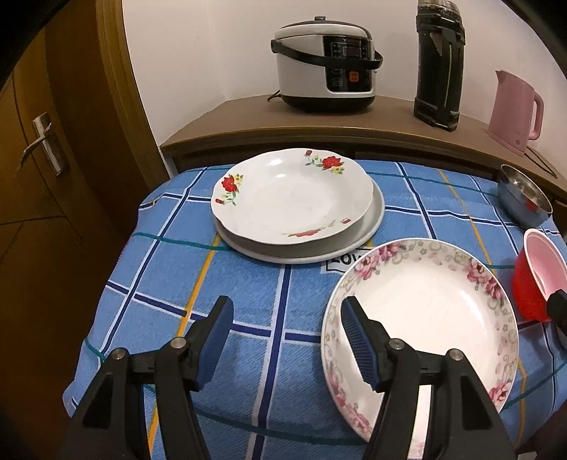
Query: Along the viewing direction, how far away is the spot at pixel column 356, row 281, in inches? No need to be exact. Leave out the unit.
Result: 6
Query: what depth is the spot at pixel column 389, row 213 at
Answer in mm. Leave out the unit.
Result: 230
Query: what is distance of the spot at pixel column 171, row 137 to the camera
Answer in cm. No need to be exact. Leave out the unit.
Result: 39
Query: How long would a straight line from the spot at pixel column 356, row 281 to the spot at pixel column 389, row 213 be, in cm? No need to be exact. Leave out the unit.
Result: 12
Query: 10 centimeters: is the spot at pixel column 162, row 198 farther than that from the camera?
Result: Yes
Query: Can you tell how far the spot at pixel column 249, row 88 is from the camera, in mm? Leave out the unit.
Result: 596
